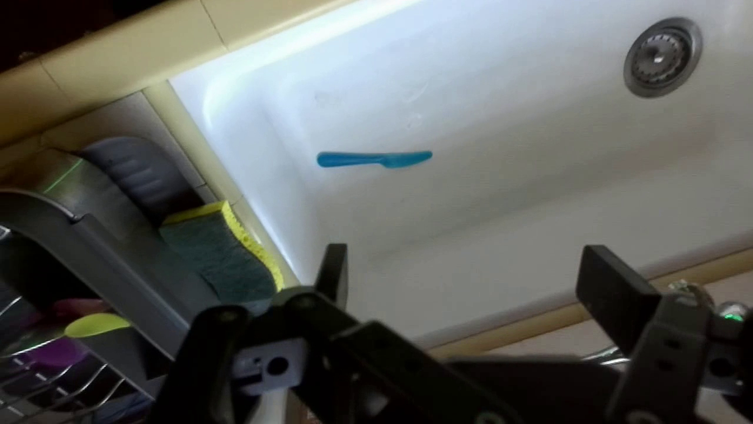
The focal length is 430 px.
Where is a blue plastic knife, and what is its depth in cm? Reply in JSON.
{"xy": [375, 159], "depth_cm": 65.3}
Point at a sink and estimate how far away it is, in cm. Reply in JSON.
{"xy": [500, 112], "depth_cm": 64.0}
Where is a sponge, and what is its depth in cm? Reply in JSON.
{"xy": [226, 254], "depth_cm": 42.1}
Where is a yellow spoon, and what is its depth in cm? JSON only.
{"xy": [97, 325], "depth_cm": 32.0}
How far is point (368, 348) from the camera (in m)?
0.089
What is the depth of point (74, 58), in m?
0.379
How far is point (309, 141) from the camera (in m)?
0.631
